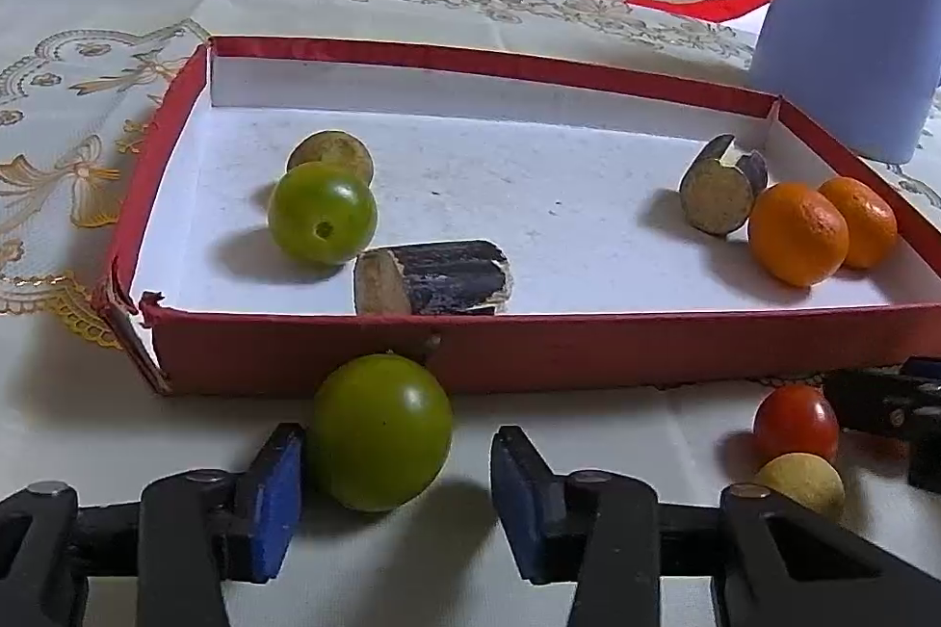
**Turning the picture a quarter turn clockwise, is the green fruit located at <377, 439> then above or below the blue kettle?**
Above

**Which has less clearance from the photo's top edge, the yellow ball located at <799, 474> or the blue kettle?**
The blue kettle

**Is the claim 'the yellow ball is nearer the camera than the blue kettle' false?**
No

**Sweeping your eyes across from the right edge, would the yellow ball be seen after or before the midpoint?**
Before

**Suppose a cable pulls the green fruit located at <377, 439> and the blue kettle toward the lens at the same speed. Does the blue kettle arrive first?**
No

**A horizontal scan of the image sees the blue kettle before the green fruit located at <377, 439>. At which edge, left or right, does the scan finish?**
Left

